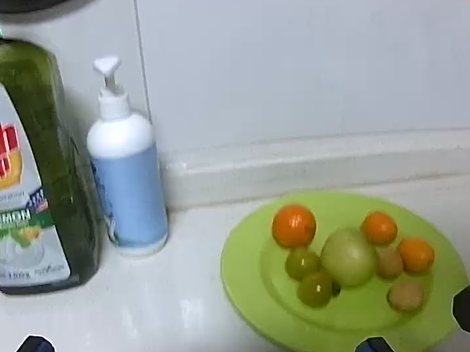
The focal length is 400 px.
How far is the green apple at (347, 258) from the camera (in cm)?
32.0
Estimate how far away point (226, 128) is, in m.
0.42
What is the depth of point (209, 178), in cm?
44.0
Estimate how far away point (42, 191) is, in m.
0.29
